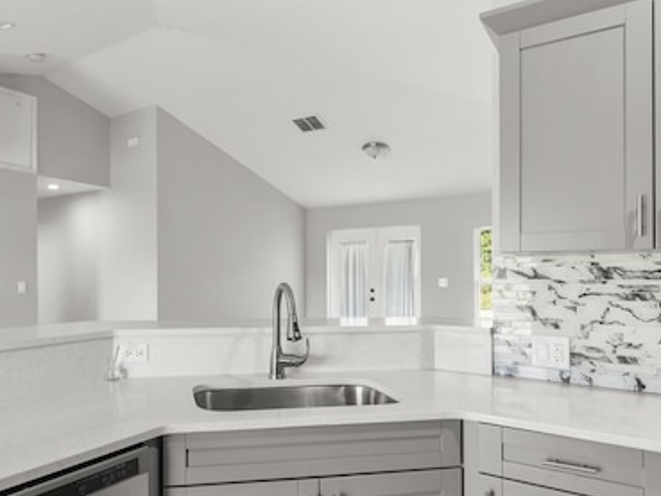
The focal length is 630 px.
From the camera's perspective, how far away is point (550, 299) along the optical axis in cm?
241

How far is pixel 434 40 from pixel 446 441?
328 cm

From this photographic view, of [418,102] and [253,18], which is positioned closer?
[253,18]

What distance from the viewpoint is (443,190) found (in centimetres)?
821

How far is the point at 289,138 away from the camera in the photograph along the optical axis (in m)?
7.24

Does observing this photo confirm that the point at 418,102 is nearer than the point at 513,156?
No

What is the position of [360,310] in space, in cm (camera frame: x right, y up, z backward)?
(41, -91, -911)

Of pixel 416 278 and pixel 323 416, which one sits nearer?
pixel 323 416

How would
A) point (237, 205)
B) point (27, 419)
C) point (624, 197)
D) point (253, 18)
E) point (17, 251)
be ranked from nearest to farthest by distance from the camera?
1. point (27, 419)
2. point (624, 197)
3. point (253, 18)
4. point (17, 251)
5. point (237, 205)

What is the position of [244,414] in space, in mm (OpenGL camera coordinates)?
(-243, -470, -1727)

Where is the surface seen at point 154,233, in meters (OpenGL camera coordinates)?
(-1.95, 0.16, -6.77)

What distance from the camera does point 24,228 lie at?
19.3 feet

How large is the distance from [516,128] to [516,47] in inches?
10.2

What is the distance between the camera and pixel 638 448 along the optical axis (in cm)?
164

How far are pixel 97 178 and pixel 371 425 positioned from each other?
607cm

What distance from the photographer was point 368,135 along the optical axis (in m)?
6.85

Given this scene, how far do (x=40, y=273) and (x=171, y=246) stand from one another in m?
2.22

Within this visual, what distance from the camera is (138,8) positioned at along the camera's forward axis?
4.67 m

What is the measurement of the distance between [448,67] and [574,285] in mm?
2980

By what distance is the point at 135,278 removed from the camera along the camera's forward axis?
6846 mm

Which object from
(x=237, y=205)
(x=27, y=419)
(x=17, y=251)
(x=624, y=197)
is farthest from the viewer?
(x=237, y=205)

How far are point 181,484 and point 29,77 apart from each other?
5.86 meters

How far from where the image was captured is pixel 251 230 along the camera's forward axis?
8199mm
